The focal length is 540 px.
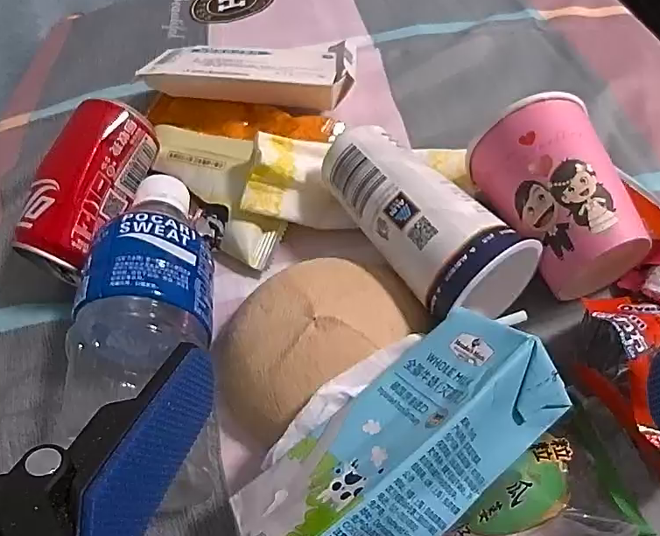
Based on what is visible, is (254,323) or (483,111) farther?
(483,111)

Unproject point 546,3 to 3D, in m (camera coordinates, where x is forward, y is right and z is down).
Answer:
(0.420, 0.193, -0.243)

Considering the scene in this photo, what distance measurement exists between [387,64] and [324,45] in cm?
6.0

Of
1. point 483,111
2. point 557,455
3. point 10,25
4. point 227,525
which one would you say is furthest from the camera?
point 10,25

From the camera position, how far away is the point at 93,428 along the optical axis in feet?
0.283

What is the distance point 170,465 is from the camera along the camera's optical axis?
98 mm

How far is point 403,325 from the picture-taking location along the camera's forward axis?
227 mm

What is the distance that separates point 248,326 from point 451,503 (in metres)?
0.113

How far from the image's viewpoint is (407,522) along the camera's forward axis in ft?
0.529

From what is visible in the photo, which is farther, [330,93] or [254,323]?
[330,93]

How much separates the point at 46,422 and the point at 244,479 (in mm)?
109

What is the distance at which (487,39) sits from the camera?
385 mm

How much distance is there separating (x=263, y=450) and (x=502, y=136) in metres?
0.183

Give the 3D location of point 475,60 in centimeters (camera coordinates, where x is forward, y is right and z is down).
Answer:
(37.0, 10.7, -15.5)

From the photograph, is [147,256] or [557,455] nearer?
[557,455]

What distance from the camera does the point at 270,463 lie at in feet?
0.649

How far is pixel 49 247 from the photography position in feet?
0.806

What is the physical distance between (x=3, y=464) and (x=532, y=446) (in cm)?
25.0

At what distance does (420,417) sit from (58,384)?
19.0cm

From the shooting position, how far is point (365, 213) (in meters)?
0.250

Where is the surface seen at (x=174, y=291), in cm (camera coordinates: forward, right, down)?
(21.8, -6.5, 1.1)

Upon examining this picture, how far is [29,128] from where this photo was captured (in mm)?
379

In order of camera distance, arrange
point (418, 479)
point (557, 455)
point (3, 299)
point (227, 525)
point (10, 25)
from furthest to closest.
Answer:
1. point (10, 25)
2. point (3, 299)
3. point (227, 525)
4. point (557, 455)
5. point (418, 479)
